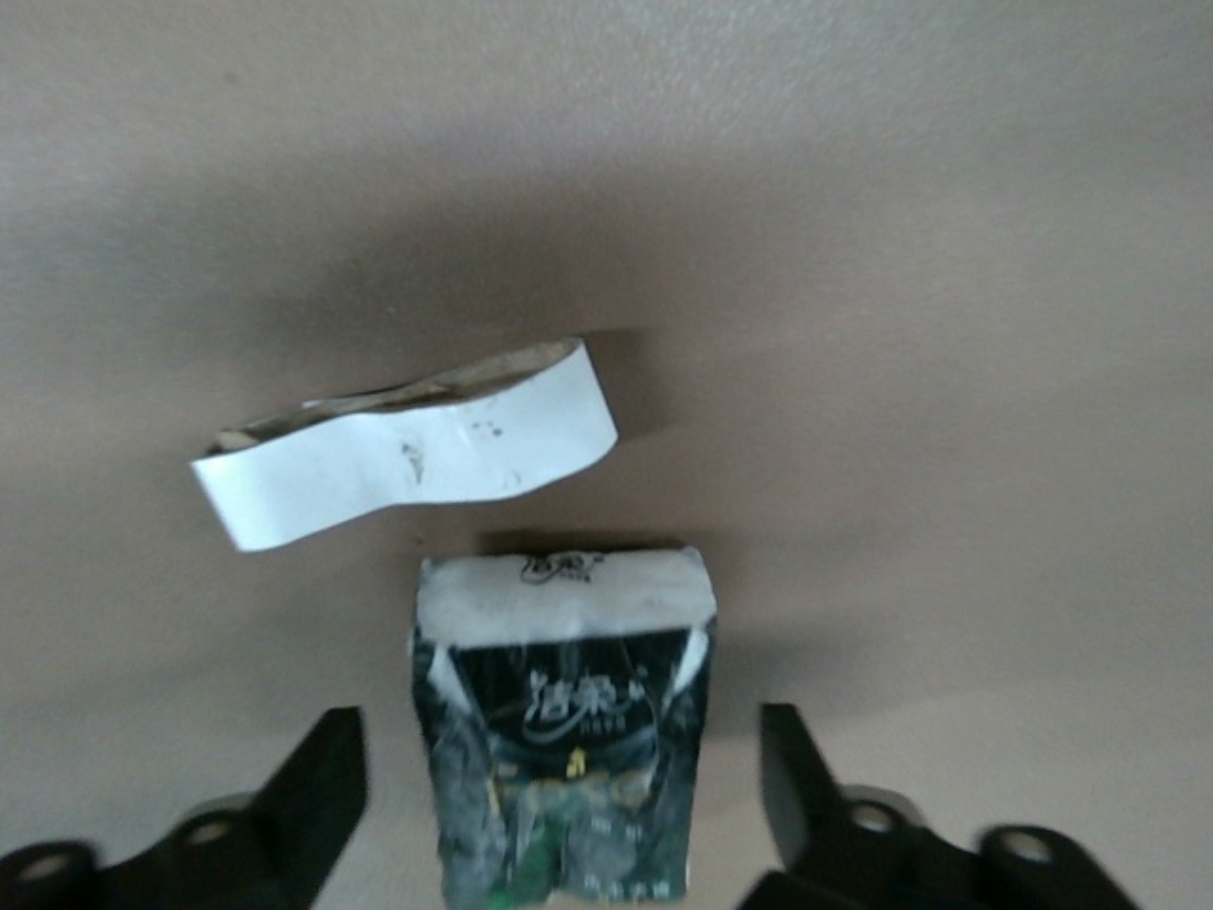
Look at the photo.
Question: Suppose the picture is shown in a mirror. Does the curled white strip then appear on the right?
Answer: yes

Question: Suppose the curled white strip gets flicked horizontally so it leaves the picture as soon as possible. Does it go left or right?
Answer: left

Question: If detections are sorted by top-left-origin y in ascending order, which comes first, the black wrapper or the curled white strip?
Answer: the curled white strip

